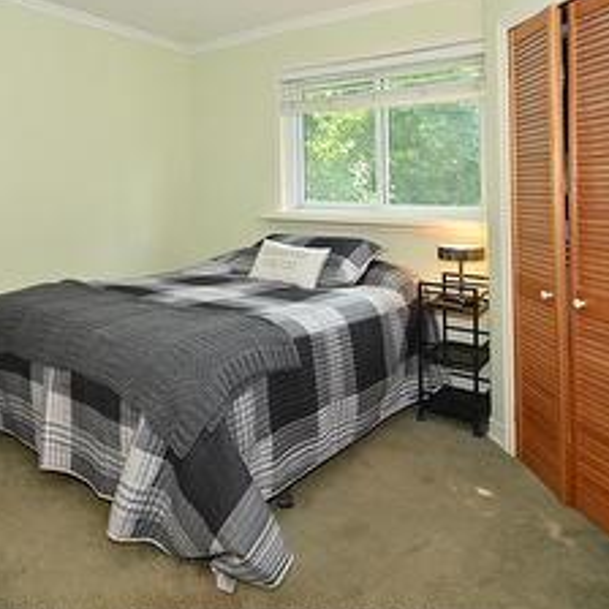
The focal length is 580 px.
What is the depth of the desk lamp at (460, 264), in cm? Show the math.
Edge pixels: (437, 257), (485, 257)
Physical span ≈ 24.7 cm
Span in pixels = 485 - 437 = 48 px
Distance = focal length · physical span / span in pixels = 580 · 24.7 / 48 = 298.5 cm
